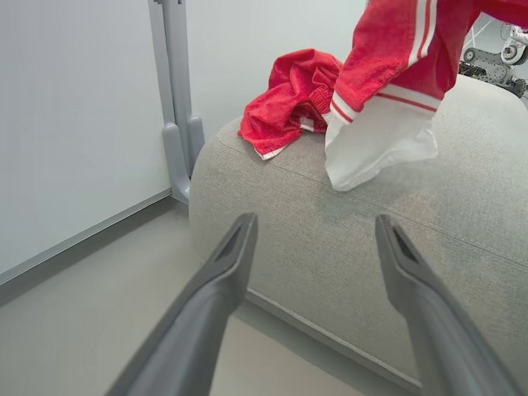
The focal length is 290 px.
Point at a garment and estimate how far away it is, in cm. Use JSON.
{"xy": [402, 50], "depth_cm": 22.8}
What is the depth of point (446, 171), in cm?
36.5
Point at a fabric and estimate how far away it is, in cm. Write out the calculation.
Pixel: (287, 110)
Endpoints: (261, 157), (327, 53)
Apparent span = sqrt((327 - 261)**2 + (157 - 53)**2) = 123 px
Actual span ~ 15.9 cm
Depth = focal length * actual span / apparent span = 290 * 15.9 / 123 = 37.5 cm
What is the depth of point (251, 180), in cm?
38.2
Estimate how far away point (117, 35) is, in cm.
47.7
